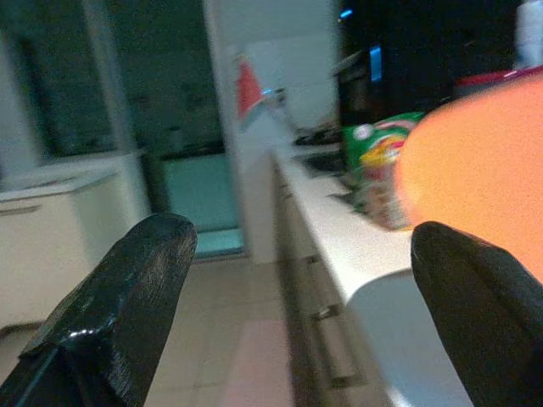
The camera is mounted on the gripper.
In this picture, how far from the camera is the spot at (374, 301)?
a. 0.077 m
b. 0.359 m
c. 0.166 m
b

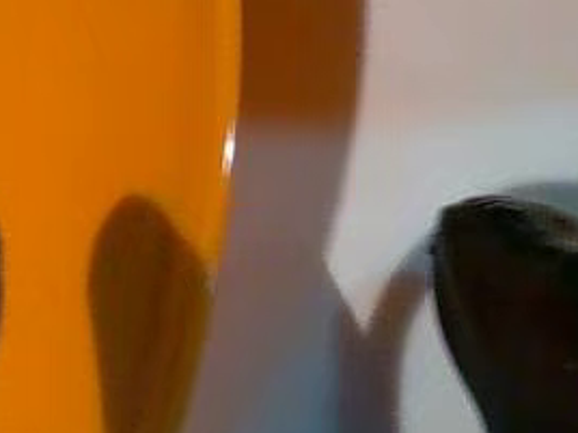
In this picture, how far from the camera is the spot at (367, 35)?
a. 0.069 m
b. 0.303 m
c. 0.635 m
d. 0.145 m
d

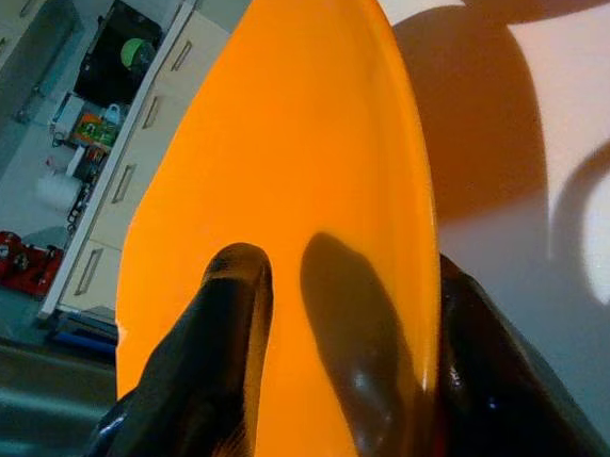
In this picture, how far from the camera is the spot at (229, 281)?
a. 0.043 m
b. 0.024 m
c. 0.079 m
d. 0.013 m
c

